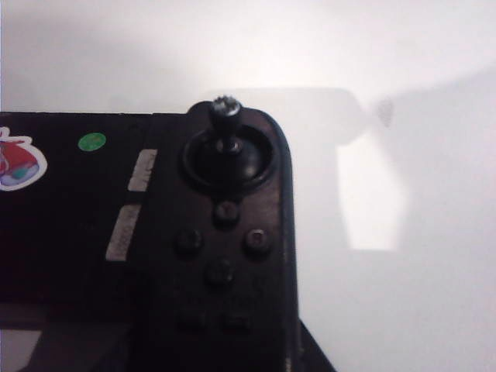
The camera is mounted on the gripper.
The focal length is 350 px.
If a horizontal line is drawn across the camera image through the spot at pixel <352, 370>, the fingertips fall above it.
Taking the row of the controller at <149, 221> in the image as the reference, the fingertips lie below it.
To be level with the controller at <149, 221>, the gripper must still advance 12 mm.
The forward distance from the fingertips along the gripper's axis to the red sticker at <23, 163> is 45 mm.
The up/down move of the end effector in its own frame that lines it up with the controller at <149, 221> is 24 mm up.
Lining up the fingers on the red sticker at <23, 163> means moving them 71 mm to the left and 24 mm up.
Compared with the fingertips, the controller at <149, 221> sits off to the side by 19 mm to the left.
